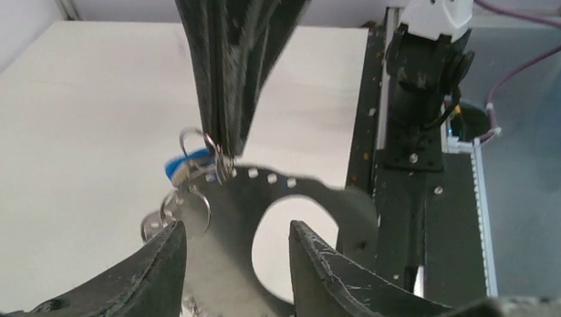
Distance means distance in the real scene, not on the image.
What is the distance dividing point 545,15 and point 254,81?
0.802m

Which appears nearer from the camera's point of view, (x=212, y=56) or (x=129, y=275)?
(x=129, y=275)

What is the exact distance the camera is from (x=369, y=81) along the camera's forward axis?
2.151 ft

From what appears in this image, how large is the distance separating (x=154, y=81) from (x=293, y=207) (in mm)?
372

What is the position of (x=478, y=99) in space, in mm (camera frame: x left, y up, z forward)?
(-286, 84, 606)

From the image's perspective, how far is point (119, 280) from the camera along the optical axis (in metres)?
0.084

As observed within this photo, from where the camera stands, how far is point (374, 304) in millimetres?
73

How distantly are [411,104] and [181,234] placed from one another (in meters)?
0.467

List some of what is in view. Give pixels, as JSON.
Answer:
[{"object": "keyring", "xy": [209, 209]}]

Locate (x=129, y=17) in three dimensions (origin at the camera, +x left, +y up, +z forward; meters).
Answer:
(0.359, 0.333, 0.912)

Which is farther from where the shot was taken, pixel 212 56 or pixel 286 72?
pixel 286 72

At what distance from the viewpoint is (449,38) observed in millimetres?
445

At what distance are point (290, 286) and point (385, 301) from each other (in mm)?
369

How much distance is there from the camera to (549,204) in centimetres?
47.9

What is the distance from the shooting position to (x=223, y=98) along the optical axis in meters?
0.130

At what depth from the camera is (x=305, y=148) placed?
56.3 centimetres

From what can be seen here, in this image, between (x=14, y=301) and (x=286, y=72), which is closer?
(x=14, y=301)

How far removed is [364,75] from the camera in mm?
669
